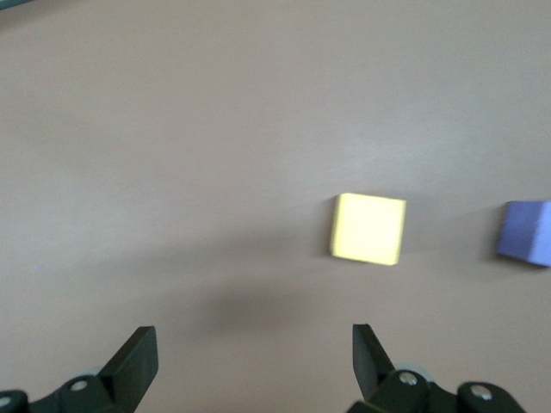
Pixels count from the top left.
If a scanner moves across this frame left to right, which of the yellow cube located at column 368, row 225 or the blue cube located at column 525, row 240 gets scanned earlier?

the yellow cube

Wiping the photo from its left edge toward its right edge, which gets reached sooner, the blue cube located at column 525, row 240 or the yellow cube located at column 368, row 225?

the yellow cube

